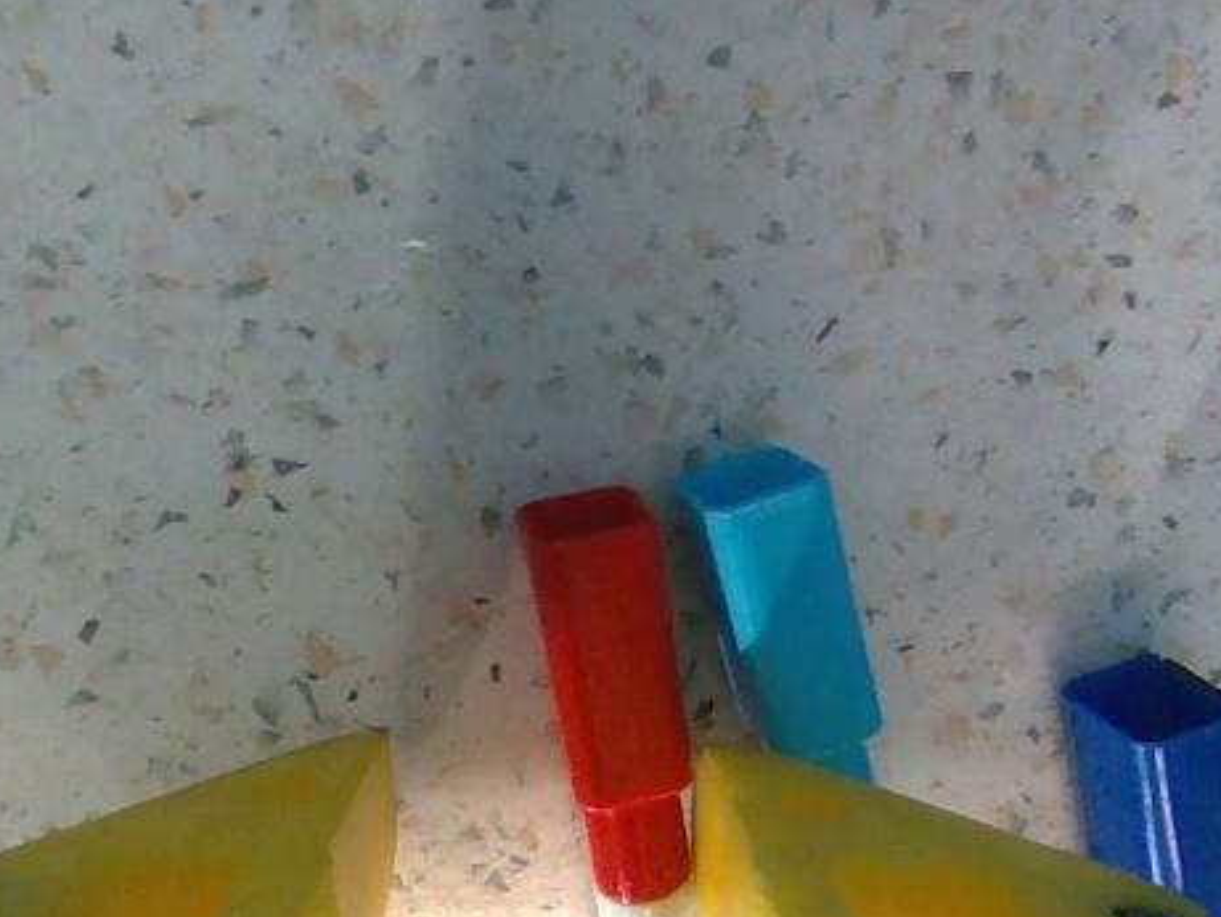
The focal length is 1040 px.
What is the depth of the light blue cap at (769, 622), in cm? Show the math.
True span ≈ 1.2 cm
Edge pixels: (721, 635), (857, 601)
Span in pixels = √((857 - 721)² + (635 - 601)²) = 140 px
Distance from the camera = focal length · true span / span in pixels = 1040 · 1.2 / 140 = 8.9 cm
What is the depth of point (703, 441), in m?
0.094
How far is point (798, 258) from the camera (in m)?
0.092
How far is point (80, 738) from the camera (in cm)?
9.1
